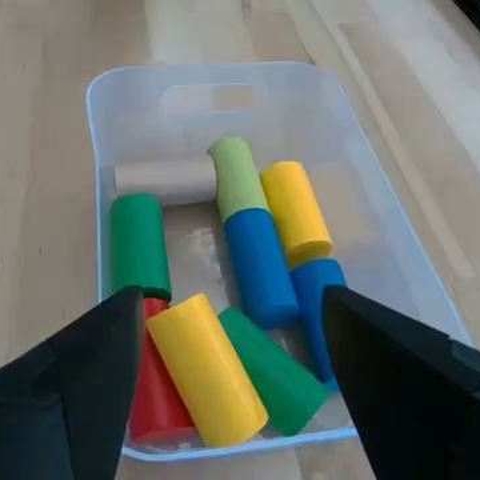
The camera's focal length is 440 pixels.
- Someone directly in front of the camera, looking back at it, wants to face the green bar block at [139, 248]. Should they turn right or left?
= right
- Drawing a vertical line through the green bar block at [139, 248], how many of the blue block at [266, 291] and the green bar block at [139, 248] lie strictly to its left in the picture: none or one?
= none
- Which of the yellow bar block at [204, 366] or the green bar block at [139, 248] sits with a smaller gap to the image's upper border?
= the green bar block
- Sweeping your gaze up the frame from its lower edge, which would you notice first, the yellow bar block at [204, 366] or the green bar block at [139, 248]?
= the yellow bar block
